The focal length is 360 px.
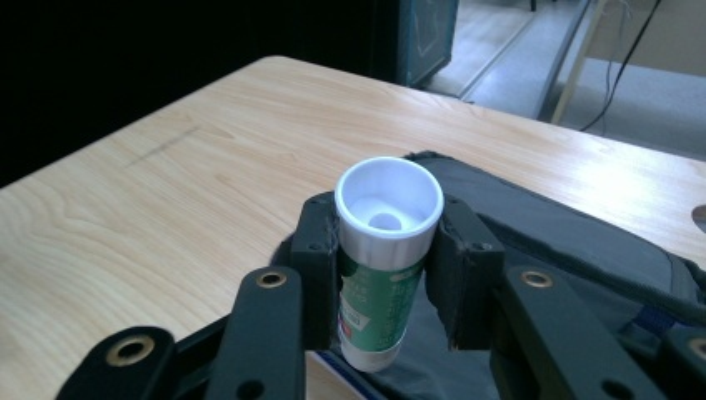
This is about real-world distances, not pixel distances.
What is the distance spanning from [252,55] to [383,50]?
0.464 meters

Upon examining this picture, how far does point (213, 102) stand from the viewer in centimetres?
44.3

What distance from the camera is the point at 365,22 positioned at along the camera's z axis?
3.966 ft

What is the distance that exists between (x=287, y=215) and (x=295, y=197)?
22 millimetres

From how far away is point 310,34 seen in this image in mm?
1282

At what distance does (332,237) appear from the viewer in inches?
3.23

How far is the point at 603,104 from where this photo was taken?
1460 millimetres

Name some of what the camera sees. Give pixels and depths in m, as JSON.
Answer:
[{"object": "small tube", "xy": [385, 264], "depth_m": 0.078}]

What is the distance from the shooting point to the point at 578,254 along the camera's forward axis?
0.195 metres

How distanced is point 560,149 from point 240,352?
0.376 m

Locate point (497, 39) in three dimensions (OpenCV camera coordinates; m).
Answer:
(0.895, -0.991, 2.225)

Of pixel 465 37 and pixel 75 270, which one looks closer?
pixel 75 270

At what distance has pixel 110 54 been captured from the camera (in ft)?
2.745

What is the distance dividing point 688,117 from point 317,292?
1.902 m

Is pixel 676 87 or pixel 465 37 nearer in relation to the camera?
pixel 676 87

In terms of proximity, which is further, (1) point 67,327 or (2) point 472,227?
(1) point 67,327

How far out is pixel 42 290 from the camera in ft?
0.826

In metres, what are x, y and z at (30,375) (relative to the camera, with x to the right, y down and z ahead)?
(-0.187, 0.102, 0.210)
